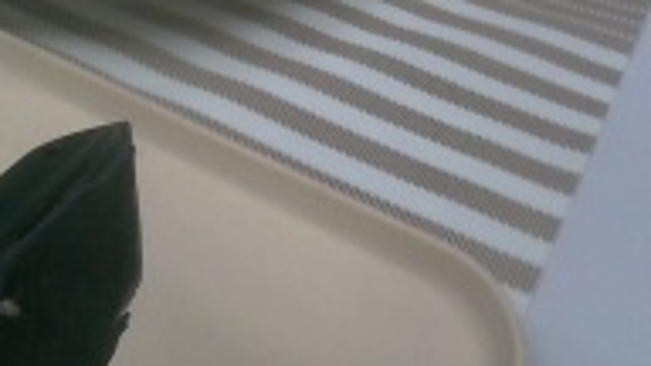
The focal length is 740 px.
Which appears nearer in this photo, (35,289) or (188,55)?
(35,289)

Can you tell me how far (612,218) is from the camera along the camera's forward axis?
0.24m

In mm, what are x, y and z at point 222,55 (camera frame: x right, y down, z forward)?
(-40, -50, 287)

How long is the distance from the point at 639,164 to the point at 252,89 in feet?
0.47

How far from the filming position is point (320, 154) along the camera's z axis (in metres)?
0.25

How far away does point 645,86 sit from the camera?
28.7cm

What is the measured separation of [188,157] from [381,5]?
12.2cm

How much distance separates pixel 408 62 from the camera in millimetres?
289

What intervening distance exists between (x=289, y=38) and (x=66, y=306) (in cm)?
23.3

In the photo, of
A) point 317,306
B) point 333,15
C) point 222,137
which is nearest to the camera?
point 317,306

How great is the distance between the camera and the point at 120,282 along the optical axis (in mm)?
86

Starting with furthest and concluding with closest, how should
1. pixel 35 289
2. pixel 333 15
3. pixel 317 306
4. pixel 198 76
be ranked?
pixel 333 15
pixel 198 76
pixel 317 306
pixel 35 289

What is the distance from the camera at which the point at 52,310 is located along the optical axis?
0.07 metres

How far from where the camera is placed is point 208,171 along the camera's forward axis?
24.1 centimetres

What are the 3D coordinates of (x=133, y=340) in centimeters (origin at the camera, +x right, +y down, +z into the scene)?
(-5.0, 4.1, 20.3)

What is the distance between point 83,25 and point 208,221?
0.386 ft

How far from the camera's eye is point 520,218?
0.24 m

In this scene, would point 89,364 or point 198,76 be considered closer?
point 89,364

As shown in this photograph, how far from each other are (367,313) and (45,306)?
14.5 centimetres

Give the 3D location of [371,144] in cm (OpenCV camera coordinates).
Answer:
(1.6, -1.4, 25.9)

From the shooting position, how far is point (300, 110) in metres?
0.27

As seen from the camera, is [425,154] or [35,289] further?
[425,154]

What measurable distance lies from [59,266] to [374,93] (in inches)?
8.33
